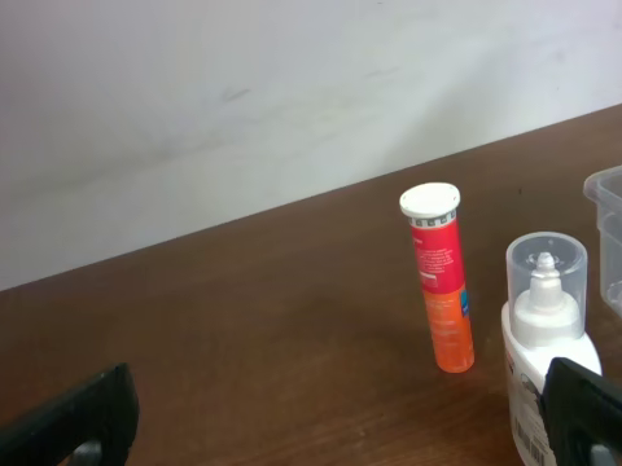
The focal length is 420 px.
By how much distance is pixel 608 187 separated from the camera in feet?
0.860

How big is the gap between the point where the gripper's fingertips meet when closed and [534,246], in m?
0.115

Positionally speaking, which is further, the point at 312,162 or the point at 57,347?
the point at 312,162

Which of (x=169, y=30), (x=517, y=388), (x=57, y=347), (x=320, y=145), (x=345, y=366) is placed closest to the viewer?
(x=517, y=388)

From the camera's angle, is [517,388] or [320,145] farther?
[320,145]

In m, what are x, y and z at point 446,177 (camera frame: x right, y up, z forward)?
(0.186, 0.075, 0.563)

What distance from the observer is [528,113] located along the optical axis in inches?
23.89

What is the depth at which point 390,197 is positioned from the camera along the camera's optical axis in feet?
1.840

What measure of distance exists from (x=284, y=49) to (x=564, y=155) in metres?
0.387

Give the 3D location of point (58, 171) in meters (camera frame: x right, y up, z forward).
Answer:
(-0.336, 0.082, 0.587)

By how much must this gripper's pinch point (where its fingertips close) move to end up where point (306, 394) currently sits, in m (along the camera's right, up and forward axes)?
(-0.010, -0.089, 0.226)

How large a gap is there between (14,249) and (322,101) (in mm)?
485

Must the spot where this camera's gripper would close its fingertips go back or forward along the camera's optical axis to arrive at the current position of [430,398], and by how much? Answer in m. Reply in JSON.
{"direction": "forward", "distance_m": 0.188}

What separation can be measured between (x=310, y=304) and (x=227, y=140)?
0.286m

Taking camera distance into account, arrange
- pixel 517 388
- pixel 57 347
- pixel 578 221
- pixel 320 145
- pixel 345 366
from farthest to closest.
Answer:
1. pixel 320 145
2. pixel 57 347
3. pixel 578 221
4. pixel 345 366
5. pixel 517 388

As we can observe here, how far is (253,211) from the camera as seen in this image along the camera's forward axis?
0.638 metres

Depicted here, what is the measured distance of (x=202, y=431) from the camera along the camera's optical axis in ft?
1.053

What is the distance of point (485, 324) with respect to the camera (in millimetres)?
323

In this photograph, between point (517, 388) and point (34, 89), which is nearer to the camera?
point (517, 388)

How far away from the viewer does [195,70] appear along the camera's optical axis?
0.546 metres

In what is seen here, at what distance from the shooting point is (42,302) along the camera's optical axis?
59.7cm

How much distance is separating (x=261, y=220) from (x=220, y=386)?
300mm

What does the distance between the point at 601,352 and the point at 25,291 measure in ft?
2.363

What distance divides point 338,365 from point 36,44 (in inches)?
20.18

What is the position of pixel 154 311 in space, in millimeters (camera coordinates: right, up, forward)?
(-176, -89, 490)

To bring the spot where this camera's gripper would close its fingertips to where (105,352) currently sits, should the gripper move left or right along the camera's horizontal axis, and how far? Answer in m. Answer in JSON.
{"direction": "left", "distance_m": 0.217}

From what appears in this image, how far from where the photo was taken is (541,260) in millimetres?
162
